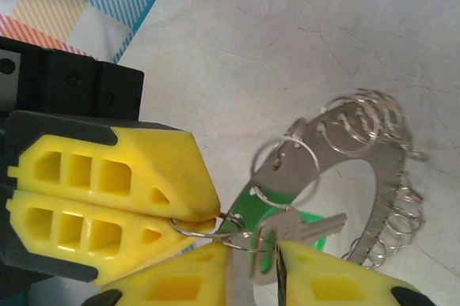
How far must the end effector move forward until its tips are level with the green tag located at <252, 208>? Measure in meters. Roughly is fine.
0.01
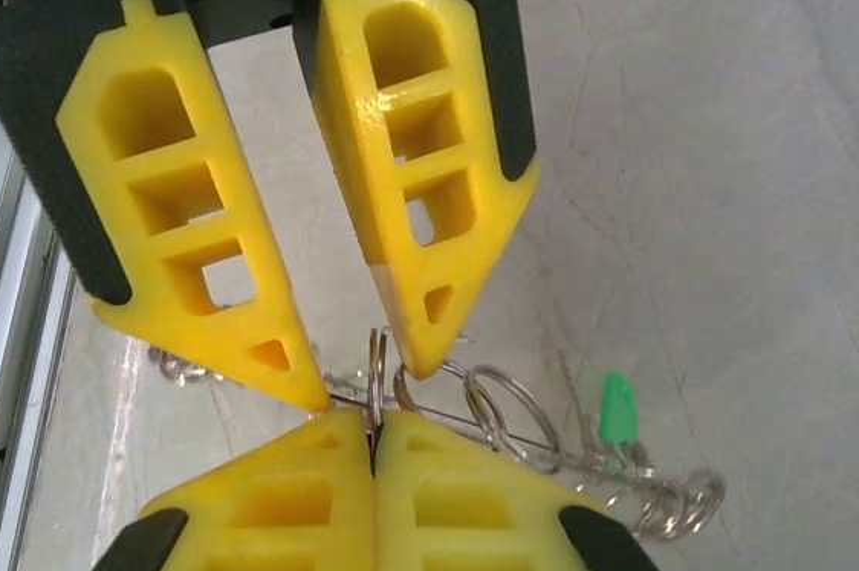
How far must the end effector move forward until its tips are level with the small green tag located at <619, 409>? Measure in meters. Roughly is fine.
0.11
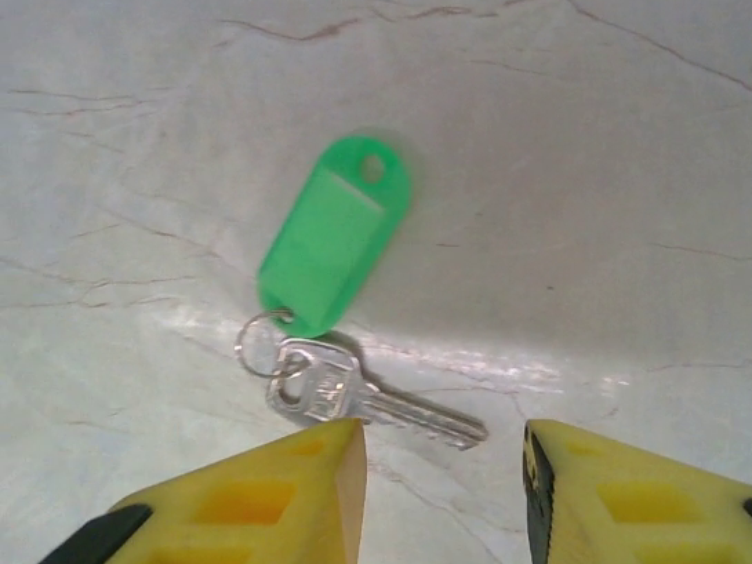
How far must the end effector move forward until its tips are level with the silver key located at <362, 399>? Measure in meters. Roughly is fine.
0.03
